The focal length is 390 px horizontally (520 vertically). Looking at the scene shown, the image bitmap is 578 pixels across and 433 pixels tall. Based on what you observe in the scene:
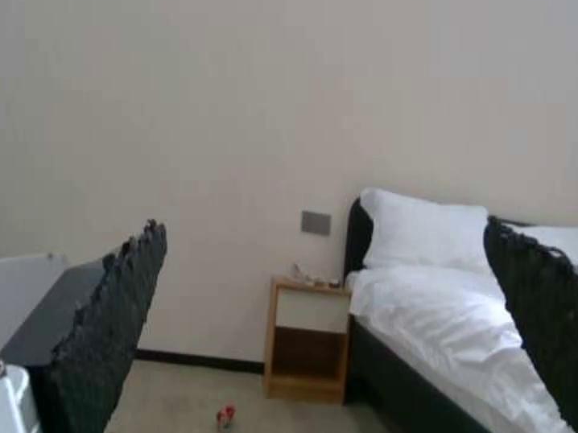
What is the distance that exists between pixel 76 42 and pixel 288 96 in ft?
3.820

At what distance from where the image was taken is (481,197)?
2.423 metres

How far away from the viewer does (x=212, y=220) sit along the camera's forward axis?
7.346 ft

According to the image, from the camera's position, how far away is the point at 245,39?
2.254m

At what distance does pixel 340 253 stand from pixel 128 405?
1.273 metres

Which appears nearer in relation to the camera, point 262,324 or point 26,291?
point 26,291

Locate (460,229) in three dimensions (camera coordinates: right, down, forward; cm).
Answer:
(94.1, 5.5, 213.6)

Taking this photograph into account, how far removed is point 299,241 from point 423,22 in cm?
122.6

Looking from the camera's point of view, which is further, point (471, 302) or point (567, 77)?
point (567, 77)

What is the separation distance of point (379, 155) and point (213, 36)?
1081 mm

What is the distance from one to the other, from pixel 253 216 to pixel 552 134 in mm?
1915

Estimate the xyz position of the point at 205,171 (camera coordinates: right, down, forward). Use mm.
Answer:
(-468, -188, 2240)

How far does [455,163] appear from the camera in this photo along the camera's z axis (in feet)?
7.873

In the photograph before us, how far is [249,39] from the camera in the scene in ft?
7.406

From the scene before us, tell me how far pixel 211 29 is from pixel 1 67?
43.90 inches

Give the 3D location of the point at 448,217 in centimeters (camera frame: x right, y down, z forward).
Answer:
(89.5, 0.6, 217.8)

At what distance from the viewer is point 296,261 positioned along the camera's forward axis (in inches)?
90.18

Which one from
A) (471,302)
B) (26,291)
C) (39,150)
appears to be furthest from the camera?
(39,150)

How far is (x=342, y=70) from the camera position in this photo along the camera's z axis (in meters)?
2.316

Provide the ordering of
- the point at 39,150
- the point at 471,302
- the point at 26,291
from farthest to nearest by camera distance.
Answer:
the point at 39,150 → the point at 26,291 → the point at 471,302

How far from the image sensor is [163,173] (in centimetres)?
221.3

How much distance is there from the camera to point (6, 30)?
6.982 ft

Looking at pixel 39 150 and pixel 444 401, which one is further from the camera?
pixel 39 150
